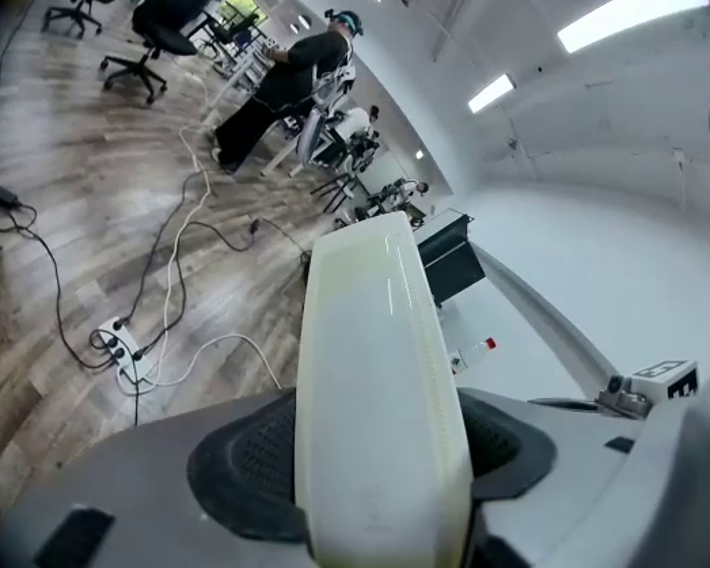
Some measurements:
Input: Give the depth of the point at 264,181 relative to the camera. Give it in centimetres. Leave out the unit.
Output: 192.6
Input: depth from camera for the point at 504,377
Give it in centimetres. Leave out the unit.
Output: 105.0
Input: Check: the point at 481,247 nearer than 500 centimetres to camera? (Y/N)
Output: Y
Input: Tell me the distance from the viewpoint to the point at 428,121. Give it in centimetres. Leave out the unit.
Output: 341.5
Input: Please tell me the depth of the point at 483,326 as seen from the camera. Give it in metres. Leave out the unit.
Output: 1.467
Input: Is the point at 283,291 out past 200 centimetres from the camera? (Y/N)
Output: N
